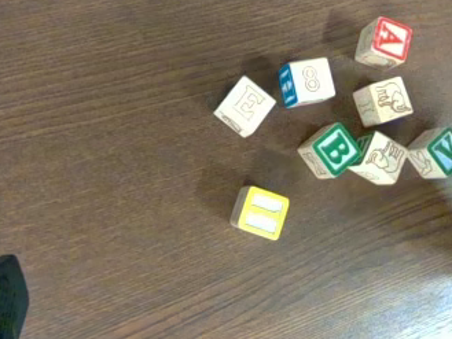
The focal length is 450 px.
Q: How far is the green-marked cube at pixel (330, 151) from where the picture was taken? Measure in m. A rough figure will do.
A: 0.33 meters
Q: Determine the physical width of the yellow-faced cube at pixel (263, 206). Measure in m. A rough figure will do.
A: 0.03 meters
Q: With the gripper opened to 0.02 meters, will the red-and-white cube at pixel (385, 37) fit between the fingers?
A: No
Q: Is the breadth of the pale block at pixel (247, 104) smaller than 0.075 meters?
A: Yes
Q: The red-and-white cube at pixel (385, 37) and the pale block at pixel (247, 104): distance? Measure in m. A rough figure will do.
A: 0.13 meters
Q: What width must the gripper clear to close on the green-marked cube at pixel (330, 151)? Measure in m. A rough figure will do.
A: 0.04 meters
